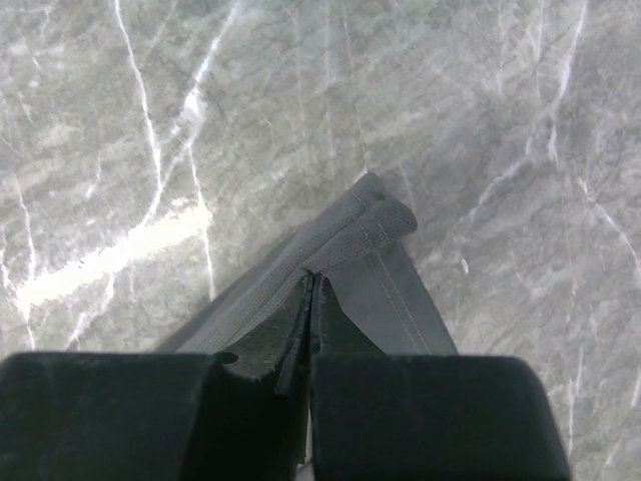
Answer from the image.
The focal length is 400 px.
the spot at pixel (15, 157) depth estimate - 217 millimeters
distance from camera to the spot at pixel (384, 302) - 239 millimeters
the spot at pixel (441, 171) distance from viewpoint - 237 millimeters
the spot at pixel (569, 198) observed depth - 246 millimeters
